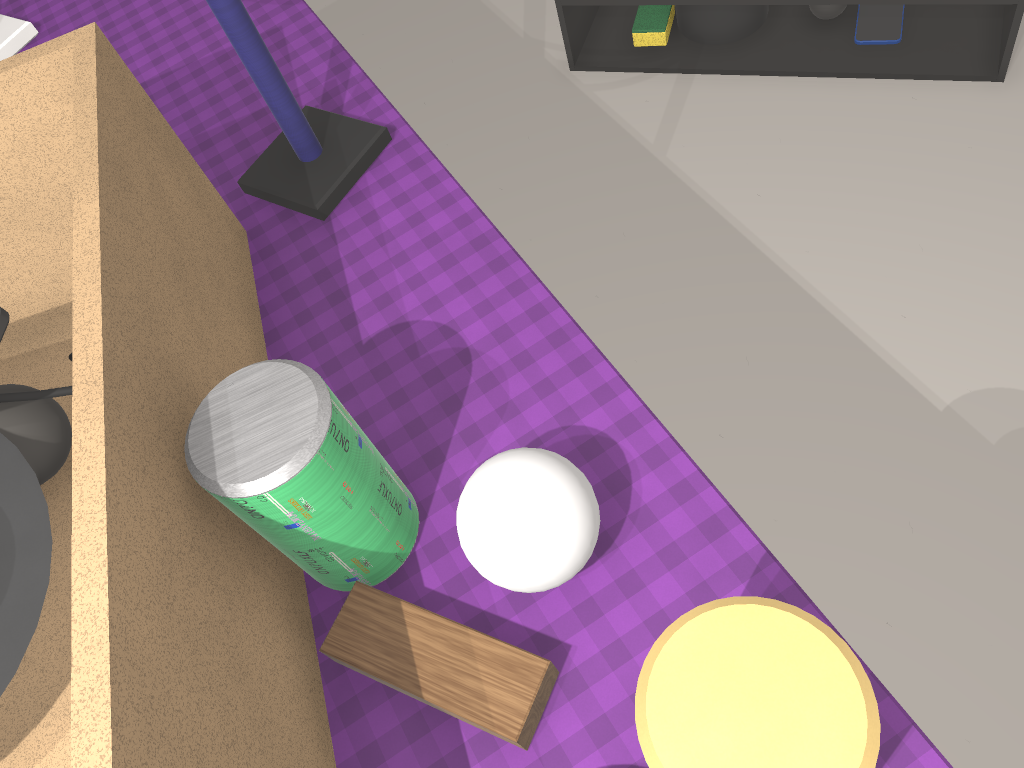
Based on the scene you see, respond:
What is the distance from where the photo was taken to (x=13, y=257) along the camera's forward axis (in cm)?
55.7

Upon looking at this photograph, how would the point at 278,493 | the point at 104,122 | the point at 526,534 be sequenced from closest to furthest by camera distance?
the point at 278,493 < the point at 526,534 < the point at 104,122

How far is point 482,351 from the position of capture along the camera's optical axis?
0.506 m

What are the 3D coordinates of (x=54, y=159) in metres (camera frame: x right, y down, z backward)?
(-0.269, -0.132, -0.513)

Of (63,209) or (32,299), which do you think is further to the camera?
(32,299)

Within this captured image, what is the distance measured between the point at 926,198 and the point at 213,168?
1076mm

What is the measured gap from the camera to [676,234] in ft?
4.545

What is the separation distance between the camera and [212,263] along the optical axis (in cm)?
50.8

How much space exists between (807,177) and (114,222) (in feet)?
3.978

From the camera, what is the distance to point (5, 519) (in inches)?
17.68

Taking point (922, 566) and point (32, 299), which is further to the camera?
point (922, 566)

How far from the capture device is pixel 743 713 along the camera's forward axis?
269mm

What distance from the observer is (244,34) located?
527 mm

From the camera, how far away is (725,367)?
123.6 centimetres

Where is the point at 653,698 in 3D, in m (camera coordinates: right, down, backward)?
(0.045, 0.100, -0.278)

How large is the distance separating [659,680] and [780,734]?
3.9cm

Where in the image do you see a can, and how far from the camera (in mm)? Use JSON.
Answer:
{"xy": [302, 474], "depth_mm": 349}

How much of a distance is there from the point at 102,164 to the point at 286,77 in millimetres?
326
